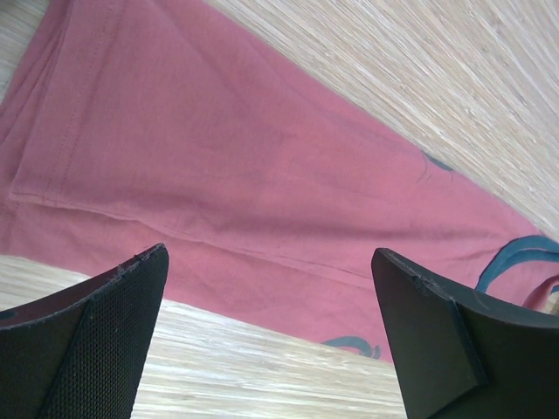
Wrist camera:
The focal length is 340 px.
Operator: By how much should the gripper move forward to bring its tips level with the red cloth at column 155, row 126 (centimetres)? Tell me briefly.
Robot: 10.3 centimetres from the fingertips.
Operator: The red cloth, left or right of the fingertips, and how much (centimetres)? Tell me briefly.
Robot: Something like 7.6 centimetres left.
